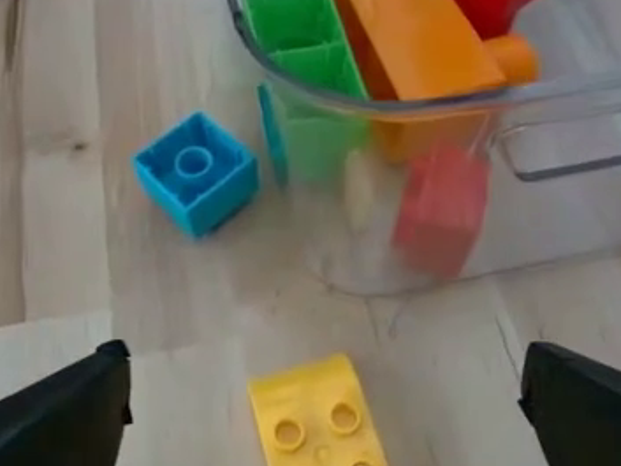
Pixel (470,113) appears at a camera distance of 0.108 m.
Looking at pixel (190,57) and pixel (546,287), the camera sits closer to pixel (546,287).
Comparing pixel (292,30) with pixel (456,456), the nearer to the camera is pixel (456,456).
